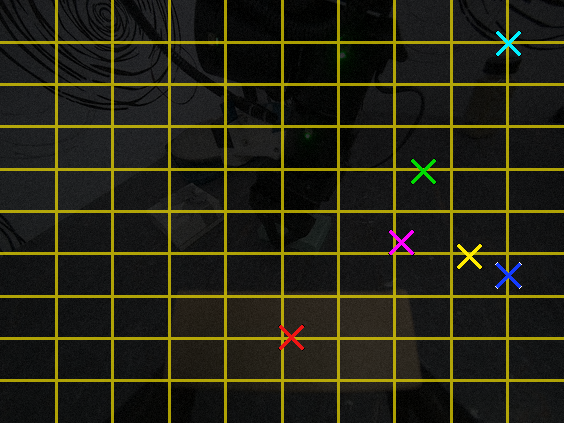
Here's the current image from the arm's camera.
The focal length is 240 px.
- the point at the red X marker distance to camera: 0.073 meters
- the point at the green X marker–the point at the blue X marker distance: 0.179 meters
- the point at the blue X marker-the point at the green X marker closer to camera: the point at the blue X marker
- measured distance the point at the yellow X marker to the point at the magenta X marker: 0.067 meters
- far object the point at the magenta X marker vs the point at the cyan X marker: the point at the cyan X marker
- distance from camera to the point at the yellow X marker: 0.242 meters
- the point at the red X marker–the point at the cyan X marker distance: 0.615 meters
